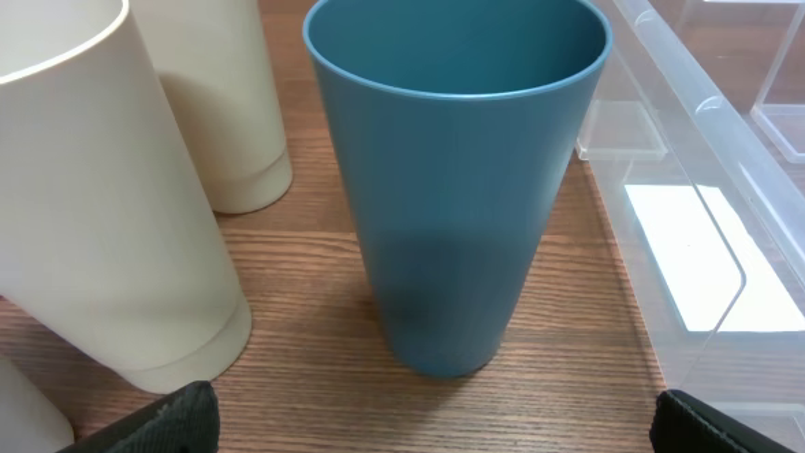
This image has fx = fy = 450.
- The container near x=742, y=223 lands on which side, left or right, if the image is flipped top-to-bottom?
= right
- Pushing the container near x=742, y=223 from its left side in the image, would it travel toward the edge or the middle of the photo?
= the edge
